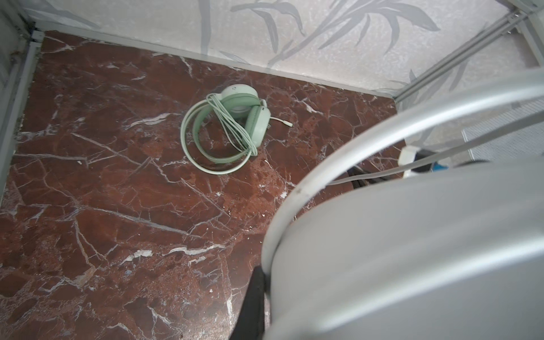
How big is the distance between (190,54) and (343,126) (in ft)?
1.73

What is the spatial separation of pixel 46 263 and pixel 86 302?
0.09 m

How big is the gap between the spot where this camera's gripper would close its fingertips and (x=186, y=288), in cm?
39.1

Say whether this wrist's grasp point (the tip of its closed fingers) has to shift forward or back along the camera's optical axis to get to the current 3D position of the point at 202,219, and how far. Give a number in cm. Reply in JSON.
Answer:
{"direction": "forward", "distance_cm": 34.5}

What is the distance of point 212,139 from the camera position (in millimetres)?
495

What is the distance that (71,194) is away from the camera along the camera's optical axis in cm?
36.9

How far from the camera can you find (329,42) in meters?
0.58

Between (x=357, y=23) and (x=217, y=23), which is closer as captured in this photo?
(x=217, y=23)

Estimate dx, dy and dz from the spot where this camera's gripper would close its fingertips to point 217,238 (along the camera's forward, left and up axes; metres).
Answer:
(0.345, 0.122, -0.099)

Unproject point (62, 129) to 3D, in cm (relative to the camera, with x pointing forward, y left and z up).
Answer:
(39.1, 42.9, 7.8)

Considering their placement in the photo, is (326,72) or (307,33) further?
(326,72)

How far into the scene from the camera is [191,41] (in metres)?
0.53

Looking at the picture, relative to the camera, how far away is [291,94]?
0.63m

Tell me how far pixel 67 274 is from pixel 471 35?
1.18 m

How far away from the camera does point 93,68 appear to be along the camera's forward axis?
441 millimetres

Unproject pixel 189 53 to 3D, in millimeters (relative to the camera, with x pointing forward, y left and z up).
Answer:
(539, 231, 305)

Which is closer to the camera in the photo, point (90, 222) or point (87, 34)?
point (90, 222)

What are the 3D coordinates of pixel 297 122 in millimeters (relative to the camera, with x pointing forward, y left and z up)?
(606, -83, 140)

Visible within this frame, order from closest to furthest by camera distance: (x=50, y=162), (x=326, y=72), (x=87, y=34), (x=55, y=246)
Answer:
(x=55, y=246)
(x=50, y=162)
(x=87, y=34)
(x=326, y=72)

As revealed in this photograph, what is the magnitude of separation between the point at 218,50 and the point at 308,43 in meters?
0.27

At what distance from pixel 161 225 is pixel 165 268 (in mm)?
82

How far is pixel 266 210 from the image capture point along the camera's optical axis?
49.7 centimetres

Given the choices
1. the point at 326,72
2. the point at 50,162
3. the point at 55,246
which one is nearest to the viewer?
the point at 55,246

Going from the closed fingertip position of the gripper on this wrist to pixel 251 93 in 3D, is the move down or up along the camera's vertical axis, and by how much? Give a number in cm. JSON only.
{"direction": "up", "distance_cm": 22.2}

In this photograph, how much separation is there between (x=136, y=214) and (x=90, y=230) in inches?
2.98

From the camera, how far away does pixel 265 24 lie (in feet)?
1.68

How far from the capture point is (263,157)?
1.749 feet
